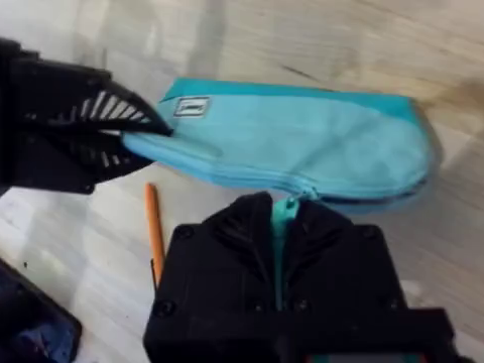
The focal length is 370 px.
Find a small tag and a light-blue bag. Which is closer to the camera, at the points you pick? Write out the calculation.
Small tag: at (193, 105), depth ≈ 29.1 cm
Light-blue bag: at (329, 145), depth ≈ 23.2 cm
Comparison: 23.2 < 29.1
Closer to the camera: light-blue bag
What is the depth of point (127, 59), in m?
0.38
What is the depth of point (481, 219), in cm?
26.5
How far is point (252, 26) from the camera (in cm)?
31.9
